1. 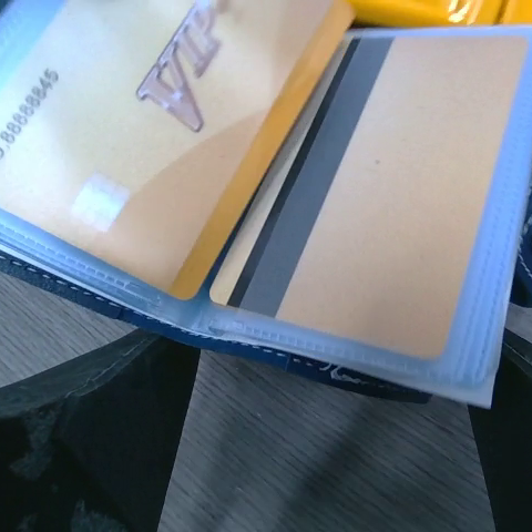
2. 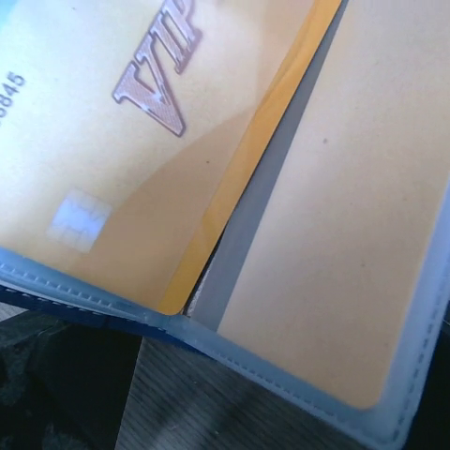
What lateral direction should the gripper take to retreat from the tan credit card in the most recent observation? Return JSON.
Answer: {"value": "right"}
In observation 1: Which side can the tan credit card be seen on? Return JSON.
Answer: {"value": "left"}
